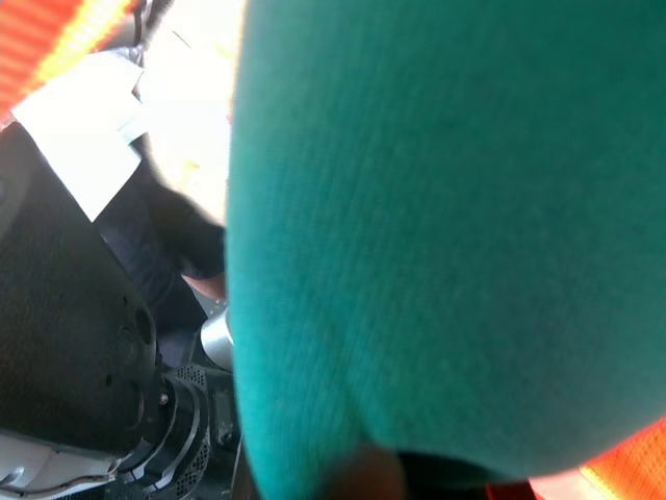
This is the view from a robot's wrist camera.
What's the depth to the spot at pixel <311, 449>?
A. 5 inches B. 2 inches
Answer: B
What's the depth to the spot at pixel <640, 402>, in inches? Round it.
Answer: 3 inches.
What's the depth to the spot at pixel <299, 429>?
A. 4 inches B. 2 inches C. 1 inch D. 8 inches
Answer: B
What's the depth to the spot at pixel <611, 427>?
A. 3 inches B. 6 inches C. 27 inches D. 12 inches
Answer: A
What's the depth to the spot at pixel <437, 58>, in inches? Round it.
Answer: 2 inches.
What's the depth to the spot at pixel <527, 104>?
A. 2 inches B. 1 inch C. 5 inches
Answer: A
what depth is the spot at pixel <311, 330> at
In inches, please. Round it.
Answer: 2 inches.
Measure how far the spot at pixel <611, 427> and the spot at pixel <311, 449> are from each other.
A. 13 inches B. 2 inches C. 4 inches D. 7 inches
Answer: B
